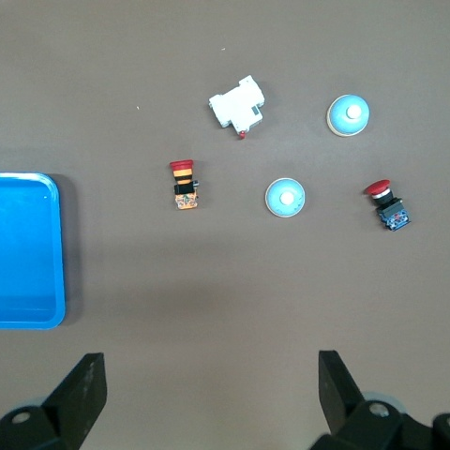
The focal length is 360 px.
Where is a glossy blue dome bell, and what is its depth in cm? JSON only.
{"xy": [349, 112], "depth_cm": 54.6}
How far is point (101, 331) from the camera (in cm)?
63.7
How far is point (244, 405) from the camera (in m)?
0.643
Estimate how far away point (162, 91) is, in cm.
58.7
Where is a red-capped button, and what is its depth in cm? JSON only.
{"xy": [382, 185], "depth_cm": 56.6}
